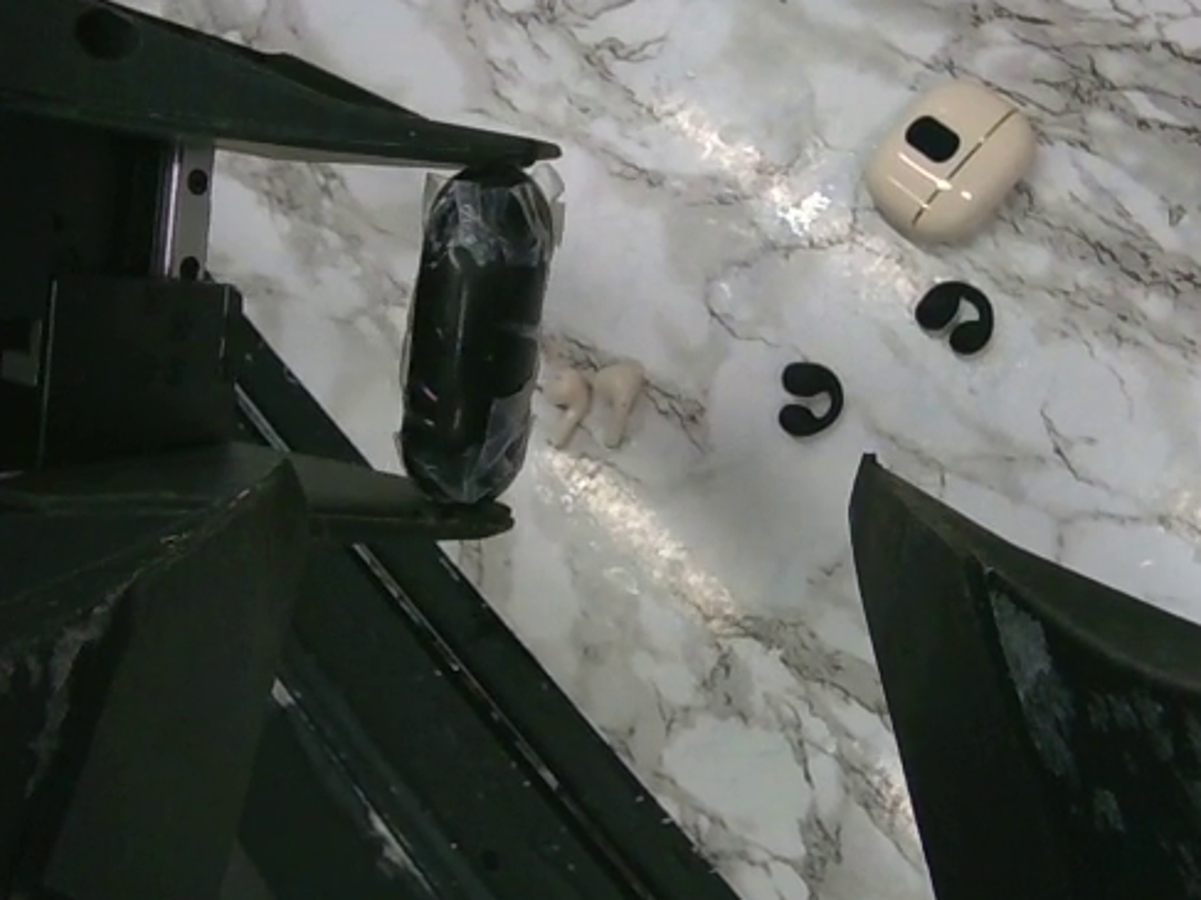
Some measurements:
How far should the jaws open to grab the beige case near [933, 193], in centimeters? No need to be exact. I'd say 4 cm.
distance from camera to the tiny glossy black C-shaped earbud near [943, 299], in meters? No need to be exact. Roughly 0.33 m.
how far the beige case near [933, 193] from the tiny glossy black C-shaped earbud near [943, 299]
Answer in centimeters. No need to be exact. roughly 4 cm
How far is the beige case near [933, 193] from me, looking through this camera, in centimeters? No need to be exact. 33 cm or so.
